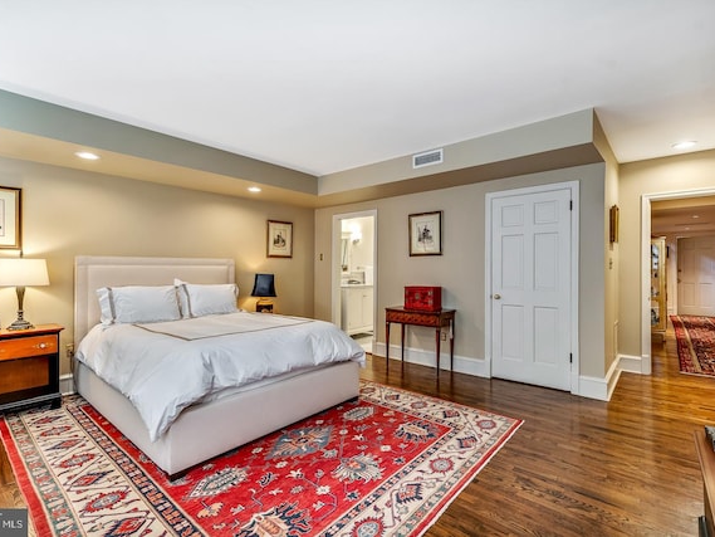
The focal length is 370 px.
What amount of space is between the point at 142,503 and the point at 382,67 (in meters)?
2.83

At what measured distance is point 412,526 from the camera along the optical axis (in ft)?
5.85

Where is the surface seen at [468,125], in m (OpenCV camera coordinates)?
(0.97, -1.26, 3.32)

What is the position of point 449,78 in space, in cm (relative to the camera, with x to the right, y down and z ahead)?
(61, -127, 251)

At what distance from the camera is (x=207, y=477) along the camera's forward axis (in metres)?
2.15

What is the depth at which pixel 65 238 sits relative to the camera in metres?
3.51

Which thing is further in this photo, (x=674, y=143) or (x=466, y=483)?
(x=674, y=143)

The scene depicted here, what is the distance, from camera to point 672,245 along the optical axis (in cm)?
994

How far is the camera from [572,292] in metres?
3.76

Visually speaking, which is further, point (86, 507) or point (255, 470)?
point (255, 470)

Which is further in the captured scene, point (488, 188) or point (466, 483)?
point (488, 188)

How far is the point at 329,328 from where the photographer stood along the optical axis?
3.27 meters

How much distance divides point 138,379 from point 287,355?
976 millimetres

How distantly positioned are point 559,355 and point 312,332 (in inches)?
101

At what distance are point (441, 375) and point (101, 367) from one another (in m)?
3.38

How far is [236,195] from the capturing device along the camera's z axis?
4.87 meters

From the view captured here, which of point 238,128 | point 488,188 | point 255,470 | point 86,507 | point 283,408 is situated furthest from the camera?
point 488,188

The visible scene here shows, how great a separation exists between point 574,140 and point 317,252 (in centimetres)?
384

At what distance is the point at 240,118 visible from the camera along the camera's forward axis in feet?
10.3

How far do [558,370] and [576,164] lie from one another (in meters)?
2.04

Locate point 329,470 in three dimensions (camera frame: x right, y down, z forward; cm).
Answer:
(-17, 122, 224)

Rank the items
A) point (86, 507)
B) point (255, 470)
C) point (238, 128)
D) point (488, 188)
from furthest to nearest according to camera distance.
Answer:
point (488, 188) → point (238, 128) → point (255, 470) → point (86, 507)

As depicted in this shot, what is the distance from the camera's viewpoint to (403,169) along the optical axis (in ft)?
13.6
